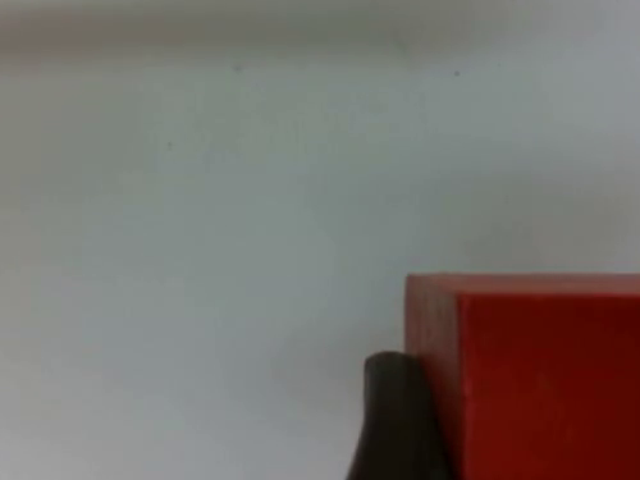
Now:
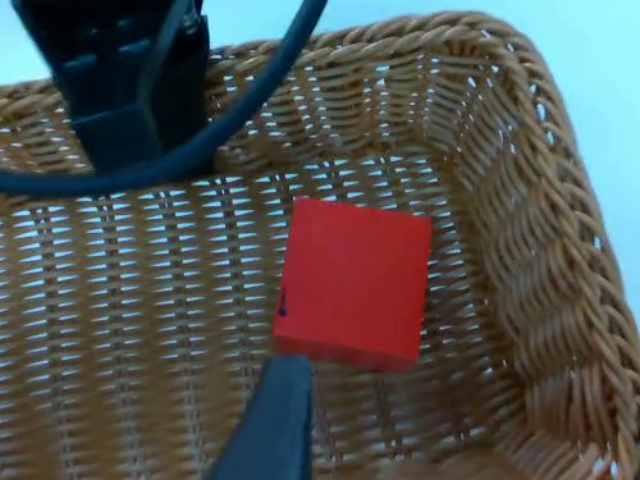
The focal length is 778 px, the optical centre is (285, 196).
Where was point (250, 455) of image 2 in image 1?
on the gripper
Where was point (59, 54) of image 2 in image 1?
moved
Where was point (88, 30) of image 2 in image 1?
moved
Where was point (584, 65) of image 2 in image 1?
out of view
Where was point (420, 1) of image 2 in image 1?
out of view
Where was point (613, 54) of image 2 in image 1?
out of view
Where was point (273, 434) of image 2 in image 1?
on the gripper
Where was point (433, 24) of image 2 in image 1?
out of view
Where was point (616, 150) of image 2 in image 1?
out of view
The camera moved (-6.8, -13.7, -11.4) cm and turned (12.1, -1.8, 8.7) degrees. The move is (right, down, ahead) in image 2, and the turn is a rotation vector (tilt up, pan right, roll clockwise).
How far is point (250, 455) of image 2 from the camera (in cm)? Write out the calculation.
Same point in image 1: it moves with the camera, so can't triangulate
Depth ≈ 8.5 cm
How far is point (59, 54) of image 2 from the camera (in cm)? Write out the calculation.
Same point in image 1: it moved, so can't triangulate
Depth ≈ 23.7 cm
